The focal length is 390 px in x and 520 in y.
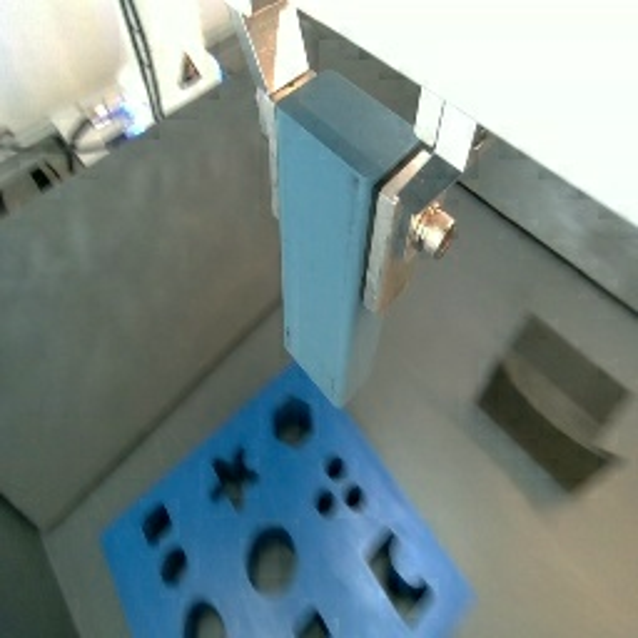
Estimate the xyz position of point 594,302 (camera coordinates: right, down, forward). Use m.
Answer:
(0.377, -0.019, 0.516)

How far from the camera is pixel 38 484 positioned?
0.375 metres

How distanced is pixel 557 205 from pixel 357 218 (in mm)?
556

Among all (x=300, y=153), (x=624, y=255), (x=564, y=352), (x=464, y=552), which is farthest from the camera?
(x=624, y=255)

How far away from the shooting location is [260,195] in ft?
1.620

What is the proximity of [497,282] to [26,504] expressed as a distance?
0.578m

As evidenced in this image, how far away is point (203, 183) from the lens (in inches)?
17.72

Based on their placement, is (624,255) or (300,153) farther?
(624,255)

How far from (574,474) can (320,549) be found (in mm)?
261

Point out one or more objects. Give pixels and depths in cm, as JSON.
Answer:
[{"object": "bright-blue holed board", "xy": [185, 537], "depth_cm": 33.6}]

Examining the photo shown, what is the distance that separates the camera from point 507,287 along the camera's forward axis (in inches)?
20.75

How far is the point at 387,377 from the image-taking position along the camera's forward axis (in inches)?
18.32

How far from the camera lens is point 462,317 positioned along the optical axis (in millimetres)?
505

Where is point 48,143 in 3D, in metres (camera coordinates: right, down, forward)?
(-0.458, -0.233, 0.673)

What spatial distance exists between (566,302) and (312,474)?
1.291 ft

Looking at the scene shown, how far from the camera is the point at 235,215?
0.475 m

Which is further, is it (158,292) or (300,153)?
(158,292)

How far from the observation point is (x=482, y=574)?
368mm
